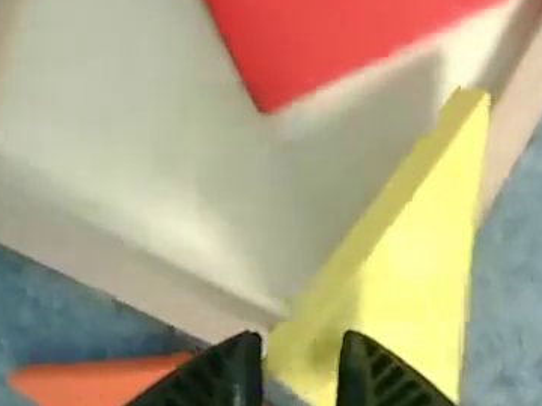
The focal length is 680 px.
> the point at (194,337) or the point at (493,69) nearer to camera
The point at (493,69).
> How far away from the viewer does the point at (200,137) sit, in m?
Approx. 0.155 metres.
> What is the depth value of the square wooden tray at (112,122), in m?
Approx. 0.157 metres.
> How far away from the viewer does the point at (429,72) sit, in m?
Approx. 0.141 metres.
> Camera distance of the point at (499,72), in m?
Approx. 0.140 metres.
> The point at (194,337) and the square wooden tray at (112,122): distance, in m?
Approx. 0.057 metres.
